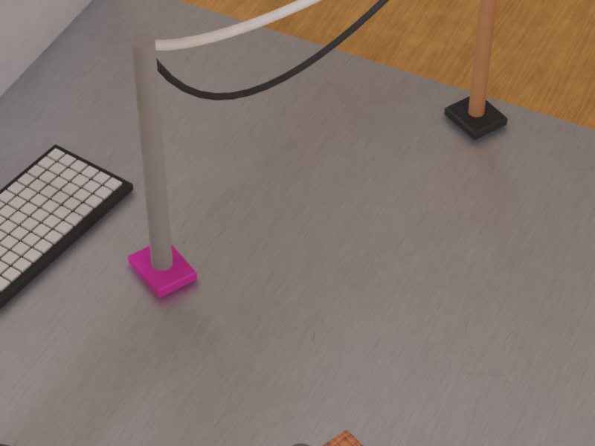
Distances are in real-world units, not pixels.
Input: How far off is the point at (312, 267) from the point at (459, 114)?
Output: 0.33 metres
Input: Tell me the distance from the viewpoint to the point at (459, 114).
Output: 2.10 metres
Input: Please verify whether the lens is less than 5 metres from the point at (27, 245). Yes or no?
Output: Yes
